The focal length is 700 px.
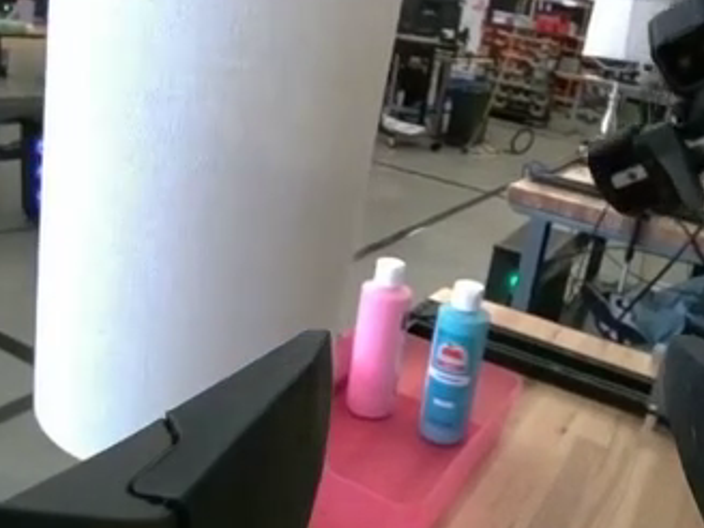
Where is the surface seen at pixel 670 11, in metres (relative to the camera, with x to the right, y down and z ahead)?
(0.208, -0.165, 0.429)

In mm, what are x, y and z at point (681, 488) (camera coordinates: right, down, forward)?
(330, 225, 660)

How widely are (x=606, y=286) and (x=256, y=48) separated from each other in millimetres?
2572

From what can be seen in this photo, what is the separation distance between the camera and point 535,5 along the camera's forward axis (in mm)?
5350

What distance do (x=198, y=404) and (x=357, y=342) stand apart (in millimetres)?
632

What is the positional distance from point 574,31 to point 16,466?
495.5 cm

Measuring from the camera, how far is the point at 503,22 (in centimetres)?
545.4

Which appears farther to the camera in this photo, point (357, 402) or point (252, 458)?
point (357, 402)

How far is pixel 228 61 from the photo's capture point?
282 mm

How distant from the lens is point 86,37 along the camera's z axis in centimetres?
29.3

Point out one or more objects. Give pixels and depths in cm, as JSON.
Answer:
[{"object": "teal bottle", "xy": [451, 363], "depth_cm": 65.7}, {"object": "table", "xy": [602, 503], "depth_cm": 63.1}, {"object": "pink bottle", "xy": [376, 338], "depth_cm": 69.1}]

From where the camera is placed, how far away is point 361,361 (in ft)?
2.317

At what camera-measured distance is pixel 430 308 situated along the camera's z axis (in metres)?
0.959

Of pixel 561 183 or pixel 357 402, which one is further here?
pixel 561 183

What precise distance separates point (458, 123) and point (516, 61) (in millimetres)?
688

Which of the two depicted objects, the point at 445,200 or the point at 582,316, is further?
the point at 445,200

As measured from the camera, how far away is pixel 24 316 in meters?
2.797

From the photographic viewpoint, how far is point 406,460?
0.663 metres
